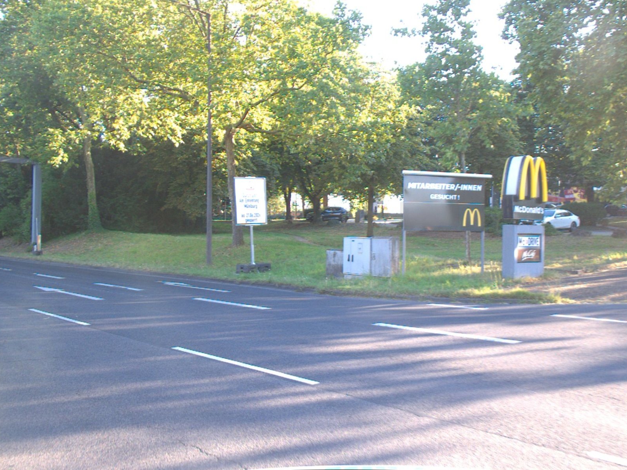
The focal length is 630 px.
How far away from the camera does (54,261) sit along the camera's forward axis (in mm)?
33474

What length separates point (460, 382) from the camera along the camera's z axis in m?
6.56

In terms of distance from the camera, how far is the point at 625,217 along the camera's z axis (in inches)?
2372

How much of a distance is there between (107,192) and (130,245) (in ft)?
33.9

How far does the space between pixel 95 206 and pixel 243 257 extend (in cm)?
1898

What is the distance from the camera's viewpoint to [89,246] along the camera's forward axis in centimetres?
3866

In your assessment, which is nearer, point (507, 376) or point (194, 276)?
point (507, 376)

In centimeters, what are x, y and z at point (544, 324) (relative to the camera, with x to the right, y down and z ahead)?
(396, 146, 1072)

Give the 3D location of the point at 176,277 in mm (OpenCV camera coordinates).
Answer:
(-5035, 1500, 23539)

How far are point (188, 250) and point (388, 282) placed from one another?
1635 cm

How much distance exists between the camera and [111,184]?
45.5m

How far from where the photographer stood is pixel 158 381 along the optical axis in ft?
22.8

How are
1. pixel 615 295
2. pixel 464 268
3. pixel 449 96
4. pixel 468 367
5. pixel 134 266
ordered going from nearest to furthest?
pixel 468 367 → pixel 615 295 → pixel 464 268 → pixel 449 96 → pixel 134 266

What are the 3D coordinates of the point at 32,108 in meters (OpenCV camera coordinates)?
(-19.12, -8.23, 43.92)

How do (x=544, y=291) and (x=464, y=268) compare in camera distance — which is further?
(x=464, y=268)

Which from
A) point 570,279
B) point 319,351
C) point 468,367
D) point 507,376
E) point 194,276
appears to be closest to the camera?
point 507,376

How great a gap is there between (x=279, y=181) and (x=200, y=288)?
34.7m

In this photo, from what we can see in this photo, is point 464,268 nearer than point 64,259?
Yes

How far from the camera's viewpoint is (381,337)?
31.4 feet

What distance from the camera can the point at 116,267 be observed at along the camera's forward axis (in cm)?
2799

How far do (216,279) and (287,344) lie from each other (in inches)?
504

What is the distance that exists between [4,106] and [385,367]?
170 feet

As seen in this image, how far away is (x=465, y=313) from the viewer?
12.4 m
